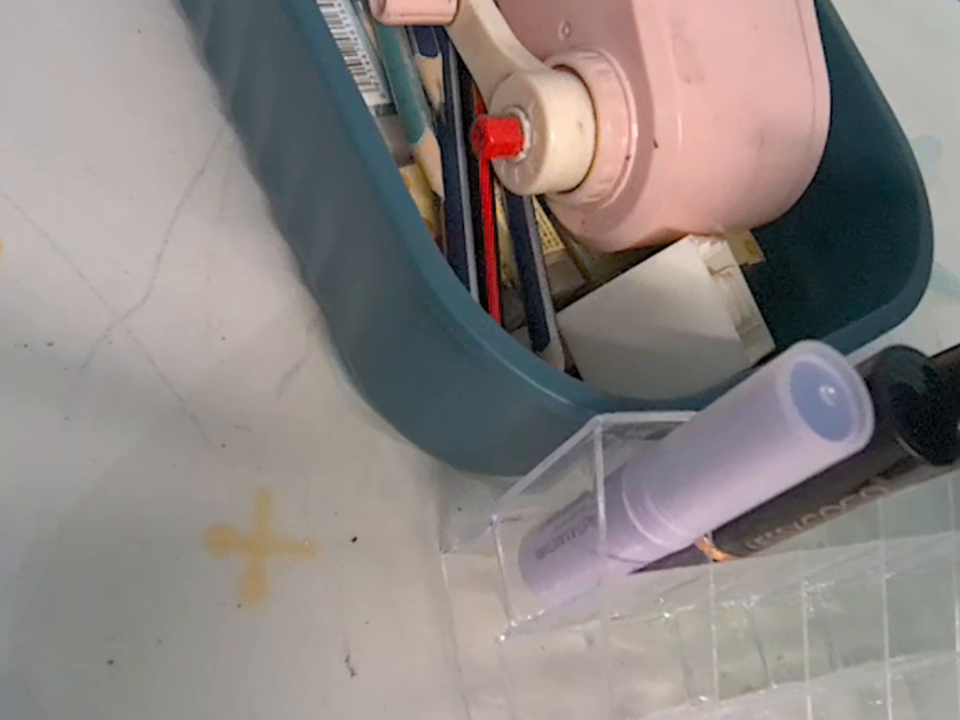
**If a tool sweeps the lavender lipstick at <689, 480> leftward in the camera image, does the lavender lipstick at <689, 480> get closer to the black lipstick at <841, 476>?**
no

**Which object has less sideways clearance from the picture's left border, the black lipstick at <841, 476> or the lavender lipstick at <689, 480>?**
the lavender lipstick

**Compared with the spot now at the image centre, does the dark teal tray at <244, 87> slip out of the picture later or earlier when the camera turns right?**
earlier

